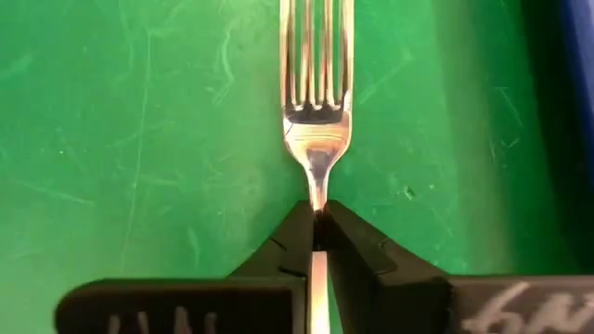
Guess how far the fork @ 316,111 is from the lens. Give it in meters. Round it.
I'd estimate 0.11 m.
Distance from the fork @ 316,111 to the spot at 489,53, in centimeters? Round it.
It comes to 7 cm.
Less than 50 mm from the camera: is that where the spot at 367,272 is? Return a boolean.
false
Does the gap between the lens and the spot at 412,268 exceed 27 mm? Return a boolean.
true
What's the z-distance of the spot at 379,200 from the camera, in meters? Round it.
It's roughly 0.11 m from the lens.
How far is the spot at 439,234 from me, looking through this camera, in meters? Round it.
Roughly 0.11 m.
